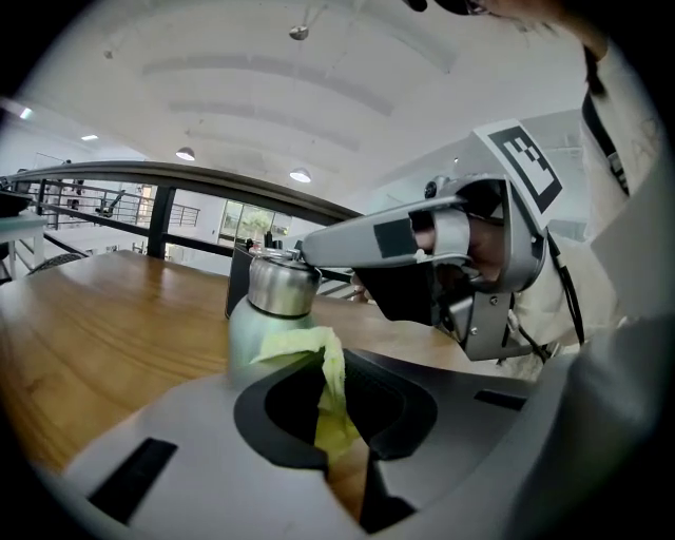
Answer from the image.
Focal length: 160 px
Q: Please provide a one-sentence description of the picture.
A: A fisheye view shows a grey gripper with a strip of yellow-green material between its jaws, in front of a pale-green bottle on a table, while another grey device is held by a person at the right.
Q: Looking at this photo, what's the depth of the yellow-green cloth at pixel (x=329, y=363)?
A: 3.6 in
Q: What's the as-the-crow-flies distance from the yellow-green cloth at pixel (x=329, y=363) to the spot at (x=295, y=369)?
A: 1.0 in
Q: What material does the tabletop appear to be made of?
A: The tabletop appears to be made of wood.
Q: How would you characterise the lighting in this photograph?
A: The scene is brightly and fairly evenly lit.
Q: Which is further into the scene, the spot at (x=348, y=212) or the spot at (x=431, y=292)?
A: the spot at (x=348, y=212)
